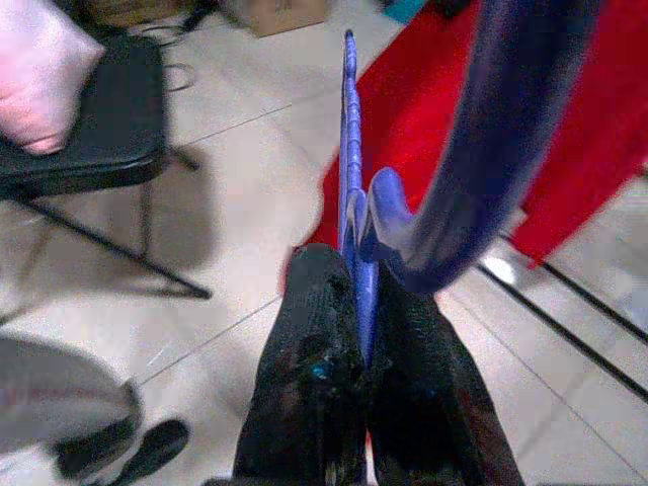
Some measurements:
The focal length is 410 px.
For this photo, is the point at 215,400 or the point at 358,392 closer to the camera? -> point at 358,392
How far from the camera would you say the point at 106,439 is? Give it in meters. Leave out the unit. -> 0.45
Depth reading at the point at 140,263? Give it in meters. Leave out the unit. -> 0.83
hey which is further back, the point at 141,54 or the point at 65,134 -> point at 141,54
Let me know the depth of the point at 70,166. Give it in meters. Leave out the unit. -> 0.61
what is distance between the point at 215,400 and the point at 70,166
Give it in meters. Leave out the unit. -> 0.49
